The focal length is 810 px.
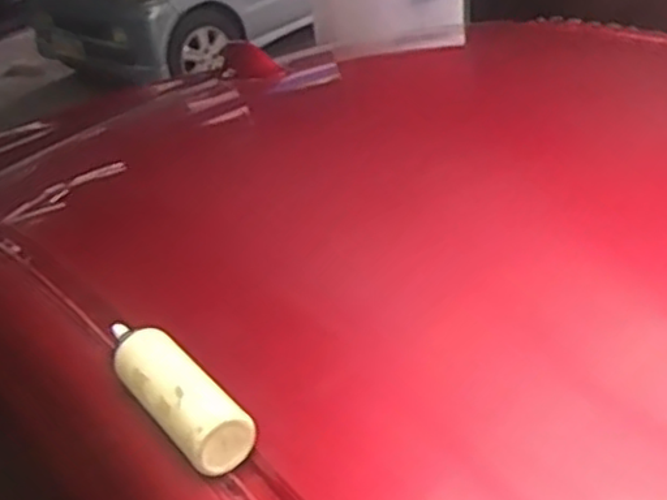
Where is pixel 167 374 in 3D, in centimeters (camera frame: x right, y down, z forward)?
(-13.4, 10.0, 65.4)

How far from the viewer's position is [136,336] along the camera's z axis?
2.319ft

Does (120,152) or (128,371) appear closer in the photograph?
(128,371)

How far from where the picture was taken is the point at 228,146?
163.1 centimetres

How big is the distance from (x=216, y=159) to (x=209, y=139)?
0.041m

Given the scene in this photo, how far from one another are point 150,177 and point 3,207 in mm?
289

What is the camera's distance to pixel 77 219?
154.2 centimetres

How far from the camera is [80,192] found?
1.517m

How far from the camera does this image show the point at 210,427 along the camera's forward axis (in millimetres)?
609

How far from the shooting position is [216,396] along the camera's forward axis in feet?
2.102

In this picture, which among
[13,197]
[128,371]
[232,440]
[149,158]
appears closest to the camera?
[232,440]

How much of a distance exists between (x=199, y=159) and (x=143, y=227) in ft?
0.572

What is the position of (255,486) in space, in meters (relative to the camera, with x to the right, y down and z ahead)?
(-0.061, 0.187, 0.644)

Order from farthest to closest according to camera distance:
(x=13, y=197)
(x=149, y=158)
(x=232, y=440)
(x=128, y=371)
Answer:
(x=149, y=158) → (x=13, y=197) → (x=128, y=371) → (x=232, y=440)

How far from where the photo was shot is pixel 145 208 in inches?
63.05

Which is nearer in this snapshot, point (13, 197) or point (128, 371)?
point (128, 371)

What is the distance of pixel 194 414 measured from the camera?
0.615 m

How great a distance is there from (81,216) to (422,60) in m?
0.757

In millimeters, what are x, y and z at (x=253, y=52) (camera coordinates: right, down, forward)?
(-138, -341, 1400)

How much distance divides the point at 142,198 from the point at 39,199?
8.34 inches

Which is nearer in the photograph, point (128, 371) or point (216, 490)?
point (216, 490)

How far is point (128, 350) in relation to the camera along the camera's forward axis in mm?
700

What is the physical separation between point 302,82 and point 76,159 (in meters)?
0.435
